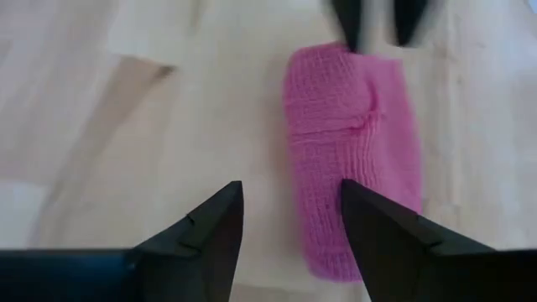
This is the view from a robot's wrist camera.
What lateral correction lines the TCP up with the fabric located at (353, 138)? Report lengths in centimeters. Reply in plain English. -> For the fingers to line up with the fabric located at (353, 138), the hand should shift 2.7 cm right.
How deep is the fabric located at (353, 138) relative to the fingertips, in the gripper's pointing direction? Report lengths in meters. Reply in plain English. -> The approach-axis offset between the TCP and the fabric located at (353, 138) is 0.017 m.
